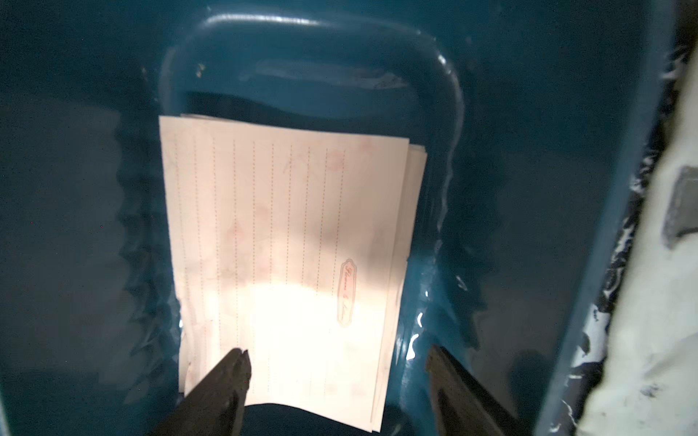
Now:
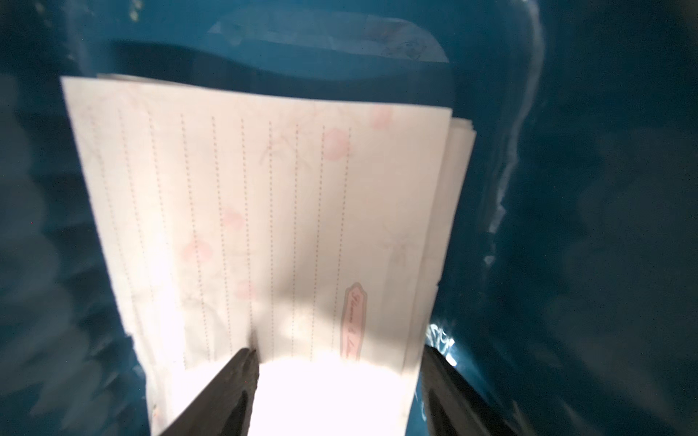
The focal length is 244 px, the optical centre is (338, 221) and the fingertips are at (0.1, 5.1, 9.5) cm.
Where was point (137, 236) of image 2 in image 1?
[196, 222]
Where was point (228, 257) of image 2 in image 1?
[256, 240]
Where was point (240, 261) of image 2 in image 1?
[265, 243]
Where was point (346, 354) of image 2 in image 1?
[341, 313]
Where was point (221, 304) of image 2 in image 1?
[249, 276]
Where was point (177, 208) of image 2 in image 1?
[224, 200]
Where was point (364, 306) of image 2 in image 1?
[354, 276]
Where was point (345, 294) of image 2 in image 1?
[341, 268]
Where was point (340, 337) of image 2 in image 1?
[337, 299]
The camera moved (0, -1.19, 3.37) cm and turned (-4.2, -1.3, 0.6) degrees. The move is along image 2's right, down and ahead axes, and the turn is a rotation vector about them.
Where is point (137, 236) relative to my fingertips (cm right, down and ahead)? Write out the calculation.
Match in image 1: (196, 222)
Lens distortion: small
Corrected for the turn = (196, 222) rotated by (4.2, 1.3, -0.6) degrees = (203, 206)
Disparity in x = 203 - 137 = 66 px
Pixels from centre = 203 - 338 = -135 px
Depth = (focal length * move right - pixels from centre * move ahead) / disparity = (244 * 0 - (-135) * 3.37) / 66 = (0 - (-454.95)) / 66 = 454.95 / 66 = 6.9 cm
Right of the camera = (x - centre x) * depth / focal length = (137 - 338) * 6.9 / 244 = -5.7 cm
Down from the camera = (y - centre y) * depth / focal length = (236 - 221) * 6.9 / 244 = 0.4 cm
From the fingertips = (right, down, depth) - fingertips = (-5.7, 0.4, 6.9) - (0.1, 5.1, 9.5) = (-5.8, -4.7, -2.6) cm
Would closing now pinch that exact spot? no
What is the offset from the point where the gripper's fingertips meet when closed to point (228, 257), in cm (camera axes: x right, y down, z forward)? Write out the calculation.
Match in image 1: (256, 240)
Lens distortion: small
Corrected for the turn = (256, 240) rotated by (4.2, 1.3, -0.6) degrees = (262, 223)
Disparity in x = 262 - 228 = 34 px
Pixels from centre = 262 - 338 = -76 px
Depth = (focal length * move right - pixels from centre * move ahead) / disparity = (244 * 0 - (-76) * 3.37) / 34 = (0 - (-256.12)) / 34 = 256.12 / 34 = 7.5 cm
Right of the camera = (x - centre x) * depth / focal length = (228 - 338) * 7.5 / 244 = -3.4 cm
Down from the camera = (y - centre y) * depth / focal length = (257 - 221) * 7.5 / 244 = 1.1 cm
From the fingertips = (right, down, depth) - fingertips = (-3.4, 1.1, 7.5) - (0.1, 5.1, 9.5) = (-3.5, -4.0, -2.0) cm
Would closing now pinch that exact spot? no
